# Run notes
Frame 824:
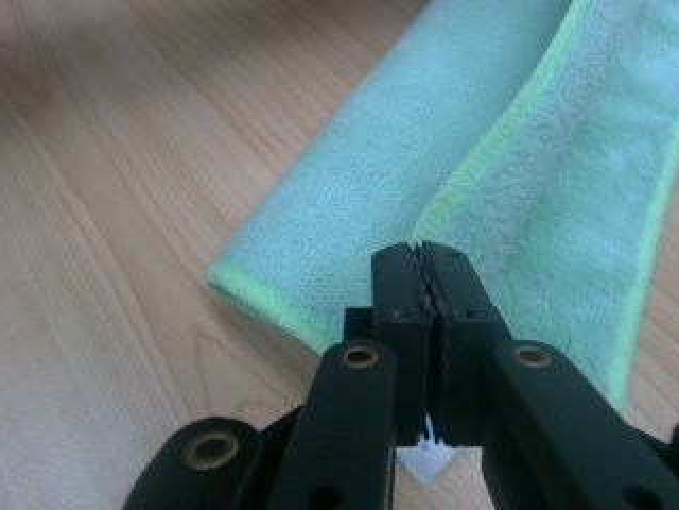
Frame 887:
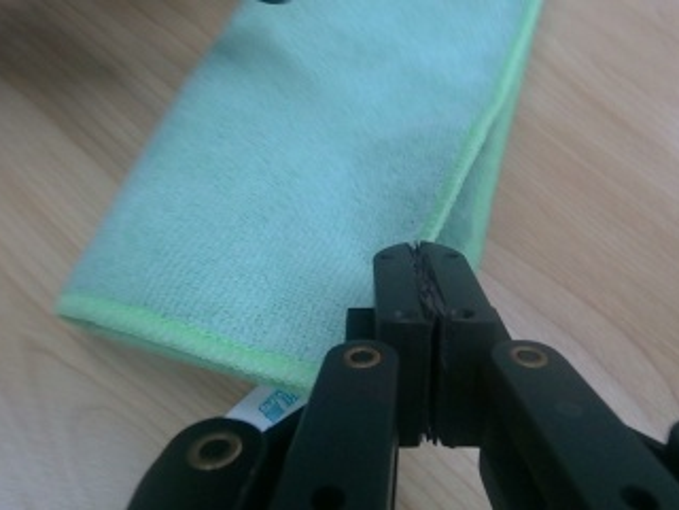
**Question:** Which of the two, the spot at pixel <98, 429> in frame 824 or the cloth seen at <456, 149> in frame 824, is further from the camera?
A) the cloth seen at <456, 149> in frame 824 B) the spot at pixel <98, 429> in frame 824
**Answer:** A

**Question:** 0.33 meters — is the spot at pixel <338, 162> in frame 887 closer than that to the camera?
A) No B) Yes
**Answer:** B

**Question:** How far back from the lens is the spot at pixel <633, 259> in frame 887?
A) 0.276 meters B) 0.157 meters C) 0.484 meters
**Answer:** B

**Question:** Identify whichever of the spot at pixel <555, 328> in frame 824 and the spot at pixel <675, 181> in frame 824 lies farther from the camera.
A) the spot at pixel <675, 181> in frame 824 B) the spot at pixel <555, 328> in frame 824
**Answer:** A

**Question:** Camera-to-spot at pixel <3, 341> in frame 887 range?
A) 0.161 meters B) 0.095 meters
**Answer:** A

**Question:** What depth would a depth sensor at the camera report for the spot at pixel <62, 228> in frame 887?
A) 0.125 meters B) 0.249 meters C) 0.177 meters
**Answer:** C

